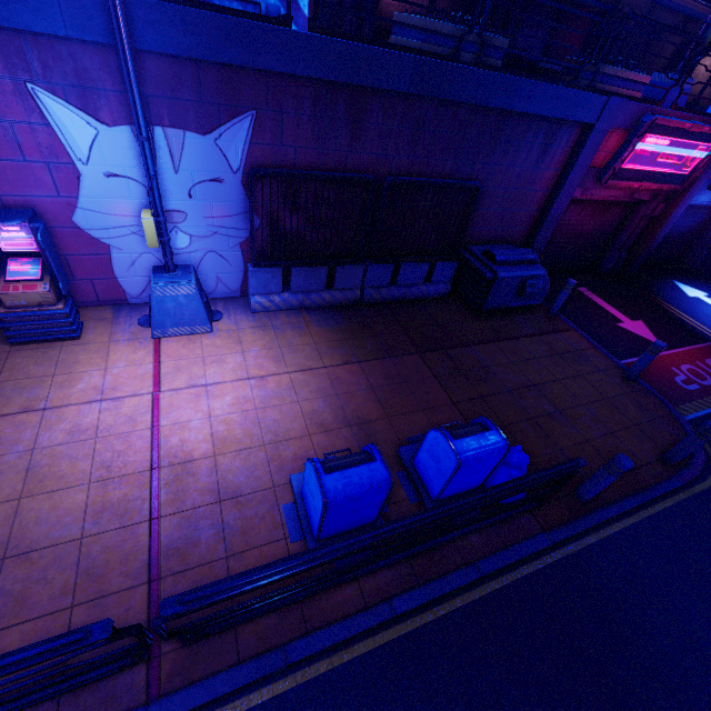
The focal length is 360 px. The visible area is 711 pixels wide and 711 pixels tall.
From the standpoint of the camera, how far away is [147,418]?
537 centimetres

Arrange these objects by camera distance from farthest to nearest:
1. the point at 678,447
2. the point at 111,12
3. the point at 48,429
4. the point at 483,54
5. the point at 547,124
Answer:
1. the point at 547,124
2. the point at 483,54
3. the point at 678,447
4. the point at 48,429
5. the point at 111,12

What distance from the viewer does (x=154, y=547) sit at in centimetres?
415

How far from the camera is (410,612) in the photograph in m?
4.26

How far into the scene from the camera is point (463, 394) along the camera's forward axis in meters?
6.87

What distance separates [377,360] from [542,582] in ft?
14.2

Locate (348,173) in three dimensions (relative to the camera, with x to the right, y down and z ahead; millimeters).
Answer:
(-134, -3375, 6605)

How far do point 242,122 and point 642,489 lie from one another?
8991mm

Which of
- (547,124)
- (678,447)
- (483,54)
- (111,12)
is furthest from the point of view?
(547,124)

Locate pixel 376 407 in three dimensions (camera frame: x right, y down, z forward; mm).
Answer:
(363, 912, 6277)

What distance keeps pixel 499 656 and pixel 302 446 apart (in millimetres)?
3496

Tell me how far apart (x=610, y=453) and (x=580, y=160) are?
6.81m

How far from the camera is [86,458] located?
188 inches

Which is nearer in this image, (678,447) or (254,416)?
(254,416)

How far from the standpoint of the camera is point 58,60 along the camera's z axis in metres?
4.67

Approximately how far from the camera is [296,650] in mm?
3680

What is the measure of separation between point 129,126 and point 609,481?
8819 mm

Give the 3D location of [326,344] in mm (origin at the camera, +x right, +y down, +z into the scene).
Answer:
(-603, -216, 7277)

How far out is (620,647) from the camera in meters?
4.35

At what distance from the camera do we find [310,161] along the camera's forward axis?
6.62 meters

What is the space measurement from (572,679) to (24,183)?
9851 millimetres

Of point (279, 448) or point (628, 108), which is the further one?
point (628, 108)

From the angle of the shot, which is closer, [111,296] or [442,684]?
[442,684]
